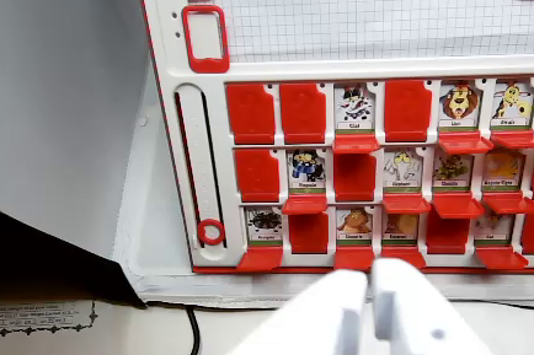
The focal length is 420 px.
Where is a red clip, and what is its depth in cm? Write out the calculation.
Pixel: (202, 65)
Endpoints: (186, 41), (225, 36)
Span in pixels = sqrt((225 - 186)^2 + (41 - 36)^2) = 39 px
Physical span: about 2.3 cm
Distance = focal length * physical span / span in pixels = 420 * 2.3 / 39 = 24.8 cm
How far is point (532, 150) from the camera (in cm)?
26.4
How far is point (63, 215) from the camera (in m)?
0.270
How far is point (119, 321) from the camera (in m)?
0.318
